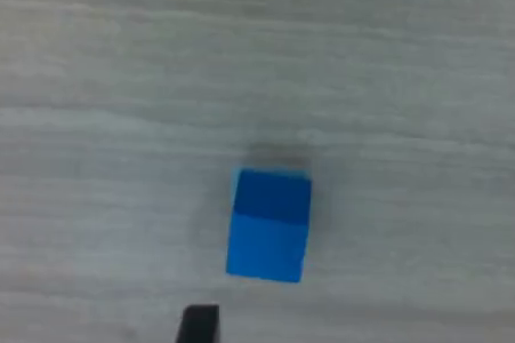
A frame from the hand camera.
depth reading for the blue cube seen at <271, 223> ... 8.8 inches
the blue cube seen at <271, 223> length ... 1.4 inches
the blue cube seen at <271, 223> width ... 1.0 inches
